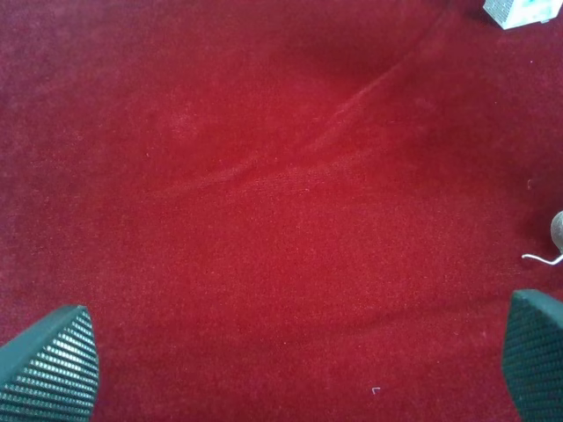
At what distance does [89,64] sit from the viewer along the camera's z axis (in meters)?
0.52

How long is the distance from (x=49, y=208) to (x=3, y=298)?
0.08 metres

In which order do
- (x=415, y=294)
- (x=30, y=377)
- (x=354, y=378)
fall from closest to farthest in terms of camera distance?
(x=30, y=377)
(x=354, y=378)
(x=415, y=294)

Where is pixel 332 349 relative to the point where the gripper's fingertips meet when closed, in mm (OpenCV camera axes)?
(28, 65, 243)

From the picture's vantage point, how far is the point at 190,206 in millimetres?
429

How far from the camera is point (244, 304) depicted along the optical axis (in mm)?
381

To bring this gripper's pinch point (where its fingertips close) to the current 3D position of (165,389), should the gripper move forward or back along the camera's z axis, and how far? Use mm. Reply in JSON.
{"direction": "forward", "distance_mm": 227}

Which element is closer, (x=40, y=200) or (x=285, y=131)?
(x=40, y=200)

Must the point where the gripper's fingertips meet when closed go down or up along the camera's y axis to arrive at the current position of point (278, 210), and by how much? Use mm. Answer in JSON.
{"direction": "up", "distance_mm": 29}

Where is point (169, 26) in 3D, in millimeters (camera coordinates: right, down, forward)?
(-118, -191, 556)

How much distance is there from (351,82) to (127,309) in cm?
29.2

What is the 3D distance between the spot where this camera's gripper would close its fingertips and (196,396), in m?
0.25

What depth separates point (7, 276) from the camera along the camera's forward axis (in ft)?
1.29

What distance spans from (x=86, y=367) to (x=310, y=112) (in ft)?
1.31

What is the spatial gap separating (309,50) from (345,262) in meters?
0.24

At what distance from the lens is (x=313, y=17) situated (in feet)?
1.86

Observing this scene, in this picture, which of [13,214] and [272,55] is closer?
[13,214]

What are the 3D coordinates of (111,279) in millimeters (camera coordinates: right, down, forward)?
(-126, 49, 392)

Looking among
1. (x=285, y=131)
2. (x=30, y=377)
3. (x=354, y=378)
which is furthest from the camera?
(x=285, y=131)

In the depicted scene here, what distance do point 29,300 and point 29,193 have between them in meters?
0.10

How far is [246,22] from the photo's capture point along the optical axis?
1.843 ft

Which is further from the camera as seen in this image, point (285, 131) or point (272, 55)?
point (272, 55)

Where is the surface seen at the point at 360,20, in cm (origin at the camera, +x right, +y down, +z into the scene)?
(7.9, -20.0, 56.5)

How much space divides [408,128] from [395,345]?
20.4cm

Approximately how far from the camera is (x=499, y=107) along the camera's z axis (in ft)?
1.62

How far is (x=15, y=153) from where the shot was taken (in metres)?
0.46

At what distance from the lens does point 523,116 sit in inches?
19.23
